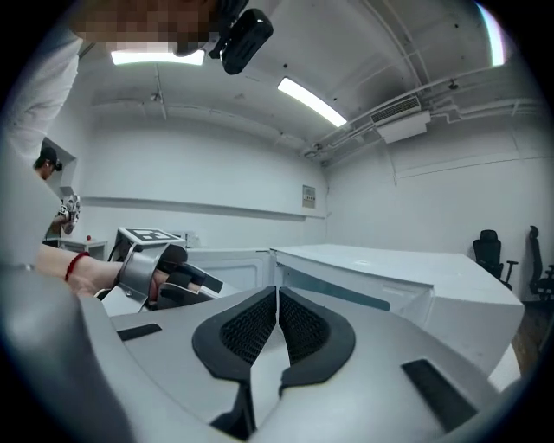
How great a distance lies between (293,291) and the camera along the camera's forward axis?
9.5 centimetres

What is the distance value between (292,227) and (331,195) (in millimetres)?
1542

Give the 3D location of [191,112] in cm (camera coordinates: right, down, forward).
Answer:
(-151.9, -196.6, 168.9)

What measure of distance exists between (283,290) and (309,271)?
5.55 inches

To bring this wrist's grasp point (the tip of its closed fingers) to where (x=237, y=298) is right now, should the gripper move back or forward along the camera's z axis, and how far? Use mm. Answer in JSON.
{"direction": "back", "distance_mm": 21}

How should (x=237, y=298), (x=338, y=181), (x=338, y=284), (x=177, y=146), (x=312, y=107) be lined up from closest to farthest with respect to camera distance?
(x=237, y=298) → (x=338, y=284) → (x=312, y=107) → (x=177, y=146) → (x=338, y=181)

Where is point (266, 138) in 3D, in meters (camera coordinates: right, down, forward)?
(-0.244, -1.896, 2.666)

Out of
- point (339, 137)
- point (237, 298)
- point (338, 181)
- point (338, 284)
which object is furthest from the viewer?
point (338, 181)

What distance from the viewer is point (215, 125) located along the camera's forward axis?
211.4 centimetres

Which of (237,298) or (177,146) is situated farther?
(177,146)

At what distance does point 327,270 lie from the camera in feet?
0.62

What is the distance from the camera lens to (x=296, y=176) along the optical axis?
3.11 meters

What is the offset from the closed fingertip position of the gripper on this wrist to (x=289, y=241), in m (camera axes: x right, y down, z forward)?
(0.299, 0.407, 2.938)

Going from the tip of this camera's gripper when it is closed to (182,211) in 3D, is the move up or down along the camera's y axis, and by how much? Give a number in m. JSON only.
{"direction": "up", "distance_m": 0.232}

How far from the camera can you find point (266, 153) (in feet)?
8.84

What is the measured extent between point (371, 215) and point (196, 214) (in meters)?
3.44

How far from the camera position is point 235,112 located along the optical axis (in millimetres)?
1931

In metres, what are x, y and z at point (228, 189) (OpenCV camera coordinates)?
(-0.882, -0.609, 2.302)

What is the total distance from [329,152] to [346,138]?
0.66 metres

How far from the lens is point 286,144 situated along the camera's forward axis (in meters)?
2.88

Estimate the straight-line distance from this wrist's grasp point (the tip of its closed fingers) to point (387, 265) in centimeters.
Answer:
16.8

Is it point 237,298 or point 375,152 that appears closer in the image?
point 237,298

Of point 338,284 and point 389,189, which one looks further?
point 389,189

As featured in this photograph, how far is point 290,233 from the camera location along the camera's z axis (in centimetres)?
306.0

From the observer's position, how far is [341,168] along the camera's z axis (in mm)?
3205

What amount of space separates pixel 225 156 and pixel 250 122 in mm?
795

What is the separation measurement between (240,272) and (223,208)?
7.258 ft
